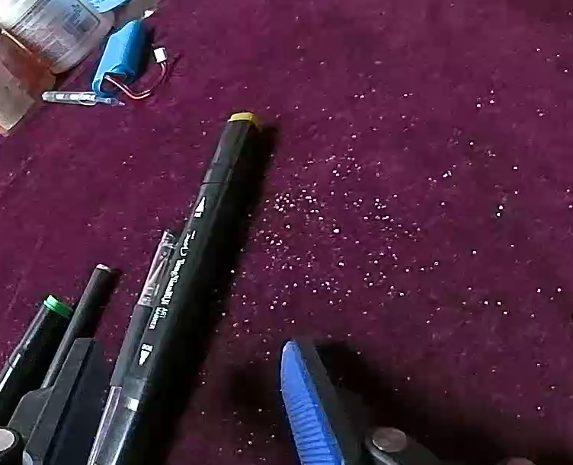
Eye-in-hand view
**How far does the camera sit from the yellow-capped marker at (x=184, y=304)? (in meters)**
About 0.147 m from the camera.

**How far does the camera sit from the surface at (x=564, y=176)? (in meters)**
About 0.118 m from the camera.

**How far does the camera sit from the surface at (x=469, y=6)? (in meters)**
About 0.171 m from the camera.

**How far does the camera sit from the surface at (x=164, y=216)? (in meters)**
About 0.198 m from the camera.

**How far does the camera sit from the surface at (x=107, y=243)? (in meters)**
About 0.208 m from the camera.

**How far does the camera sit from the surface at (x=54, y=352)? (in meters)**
About 0.181 m from the camera.

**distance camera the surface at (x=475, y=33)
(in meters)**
Somewhere near 0.163 m.

